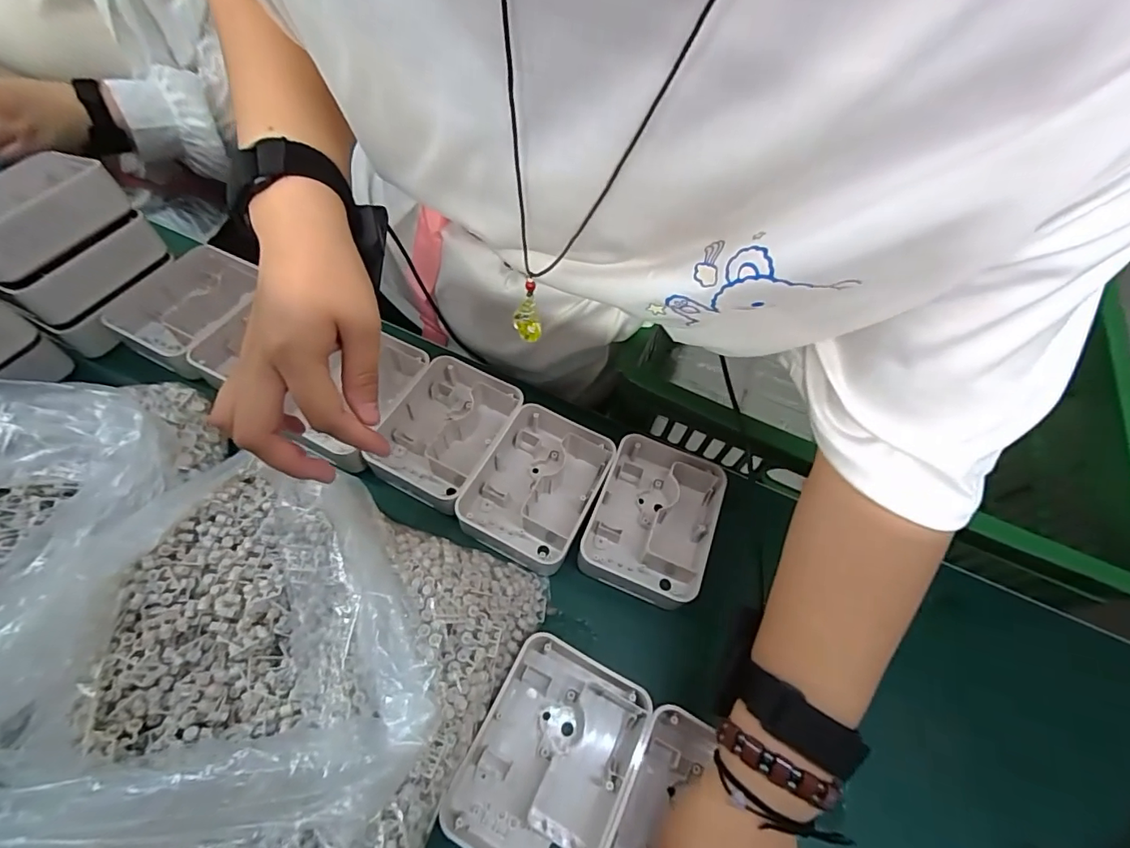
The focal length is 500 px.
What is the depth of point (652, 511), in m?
0.418
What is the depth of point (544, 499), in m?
0.427
